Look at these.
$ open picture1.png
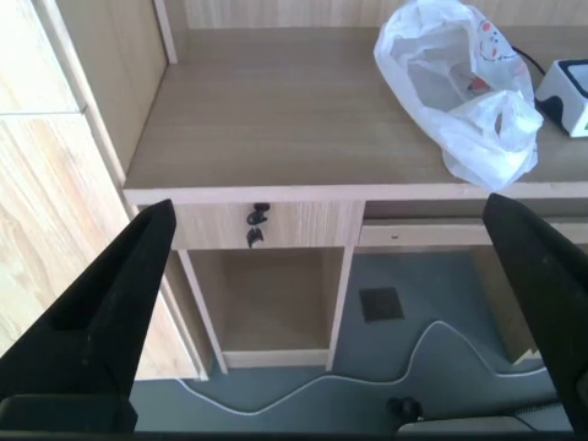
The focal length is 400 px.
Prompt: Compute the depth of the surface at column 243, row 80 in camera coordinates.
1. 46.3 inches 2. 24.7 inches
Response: 2.

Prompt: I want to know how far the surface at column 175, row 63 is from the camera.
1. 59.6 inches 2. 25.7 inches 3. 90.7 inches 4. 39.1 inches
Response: 2.

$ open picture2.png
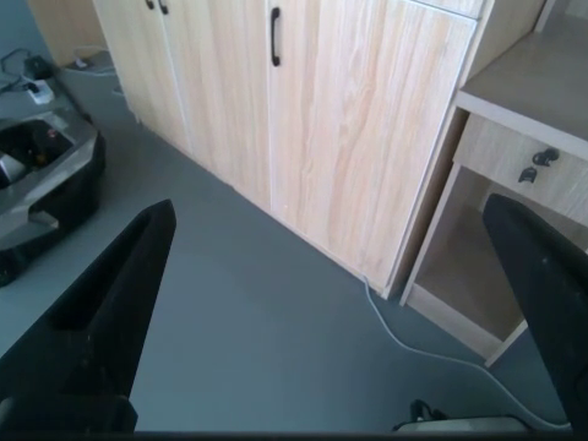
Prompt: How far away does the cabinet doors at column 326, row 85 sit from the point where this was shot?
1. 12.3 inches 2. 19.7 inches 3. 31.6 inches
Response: 3.

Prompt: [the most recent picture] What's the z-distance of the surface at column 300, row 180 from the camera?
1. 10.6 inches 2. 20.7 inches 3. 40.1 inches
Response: 3.

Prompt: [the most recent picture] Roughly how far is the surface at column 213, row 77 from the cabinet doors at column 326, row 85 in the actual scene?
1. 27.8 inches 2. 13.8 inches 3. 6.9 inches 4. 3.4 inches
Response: 2.

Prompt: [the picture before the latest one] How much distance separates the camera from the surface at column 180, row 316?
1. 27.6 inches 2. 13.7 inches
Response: 1.

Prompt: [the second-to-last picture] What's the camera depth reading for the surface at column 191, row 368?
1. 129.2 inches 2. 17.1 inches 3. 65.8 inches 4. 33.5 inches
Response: 4.

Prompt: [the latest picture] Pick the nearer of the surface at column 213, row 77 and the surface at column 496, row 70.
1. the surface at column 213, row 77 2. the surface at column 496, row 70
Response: 2.

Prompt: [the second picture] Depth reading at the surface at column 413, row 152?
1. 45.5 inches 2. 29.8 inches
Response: 2.

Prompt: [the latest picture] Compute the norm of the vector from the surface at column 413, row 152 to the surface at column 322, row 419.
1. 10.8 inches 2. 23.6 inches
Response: 2.

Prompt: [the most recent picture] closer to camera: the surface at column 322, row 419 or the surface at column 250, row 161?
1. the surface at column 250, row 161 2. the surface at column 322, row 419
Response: 2.

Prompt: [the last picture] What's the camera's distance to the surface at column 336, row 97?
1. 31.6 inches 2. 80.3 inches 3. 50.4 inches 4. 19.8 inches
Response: 1.

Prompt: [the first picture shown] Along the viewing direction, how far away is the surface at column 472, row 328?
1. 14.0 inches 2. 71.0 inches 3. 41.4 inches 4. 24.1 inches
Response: 3.

